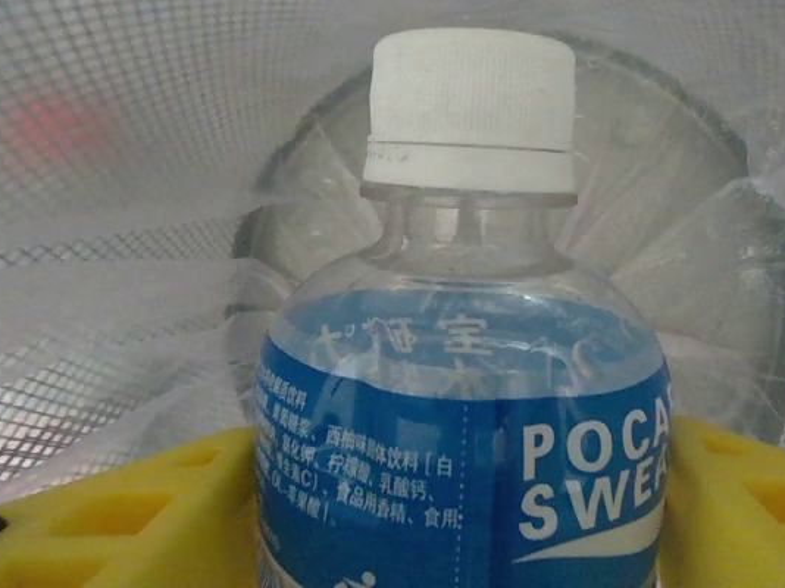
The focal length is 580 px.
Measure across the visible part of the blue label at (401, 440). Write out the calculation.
Actual size ≈ 5.2 cm
Endpoints: (259, 440), (666, 440)
Size in pixels = 666 - 259 = 407 px
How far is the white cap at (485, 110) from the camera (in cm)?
8.3
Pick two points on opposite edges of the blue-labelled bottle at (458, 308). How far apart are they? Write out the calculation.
Actual size ≈ 4.9 cm
Endpoints: (284, 308), (632, 308)
Size in pixels = 632 - 284 = 348 px
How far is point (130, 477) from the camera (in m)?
0.074
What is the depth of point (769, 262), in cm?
20.9
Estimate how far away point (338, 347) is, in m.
0.070
